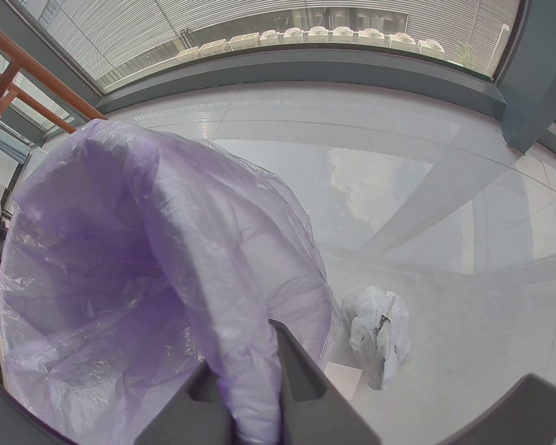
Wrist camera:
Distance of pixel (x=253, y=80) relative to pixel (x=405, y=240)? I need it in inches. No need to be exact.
Approximately 18 in
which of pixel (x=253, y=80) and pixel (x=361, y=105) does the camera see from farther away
Pixel (x=253, y=80)
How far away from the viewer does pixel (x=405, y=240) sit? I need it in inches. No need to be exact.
Approximately 10 in
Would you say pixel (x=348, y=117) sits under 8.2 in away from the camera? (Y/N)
N
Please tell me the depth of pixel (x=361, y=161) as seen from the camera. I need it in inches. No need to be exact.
Approximately 12 in
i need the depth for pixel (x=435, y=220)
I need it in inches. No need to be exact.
Approximately 10 in
